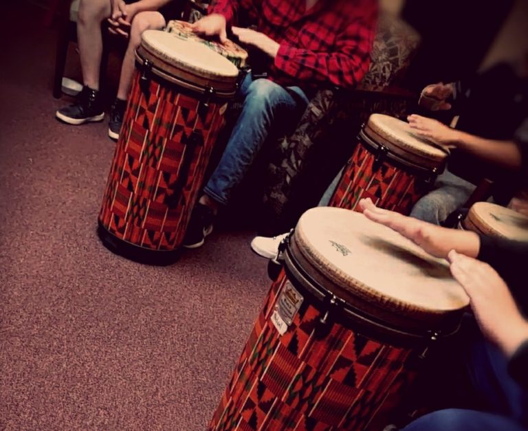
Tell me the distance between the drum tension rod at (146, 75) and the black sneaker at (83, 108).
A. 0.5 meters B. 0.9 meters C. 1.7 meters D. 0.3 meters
B

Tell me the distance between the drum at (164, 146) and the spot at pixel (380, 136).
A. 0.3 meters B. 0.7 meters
B

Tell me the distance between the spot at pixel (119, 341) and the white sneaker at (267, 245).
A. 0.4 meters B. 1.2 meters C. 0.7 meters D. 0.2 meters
C

